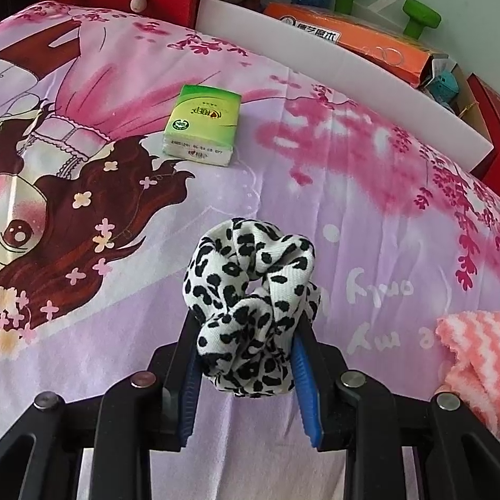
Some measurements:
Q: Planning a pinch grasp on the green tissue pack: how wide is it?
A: 4.6 cm
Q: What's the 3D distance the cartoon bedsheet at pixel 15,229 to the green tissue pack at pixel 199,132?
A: 13.4 cm
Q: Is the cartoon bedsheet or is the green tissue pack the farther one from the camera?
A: The green tissue pack
